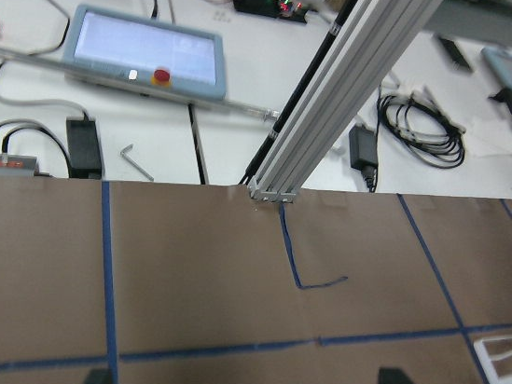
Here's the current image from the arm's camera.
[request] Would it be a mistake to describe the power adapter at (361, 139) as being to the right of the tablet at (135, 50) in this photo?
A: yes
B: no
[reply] B
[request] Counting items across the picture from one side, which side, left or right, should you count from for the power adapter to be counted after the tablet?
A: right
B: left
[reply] B
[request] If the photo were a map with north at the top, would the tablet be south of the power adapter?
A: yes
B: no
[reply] B
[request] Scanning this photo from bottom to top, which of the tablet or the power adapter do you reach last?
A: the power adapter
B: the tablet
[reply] B
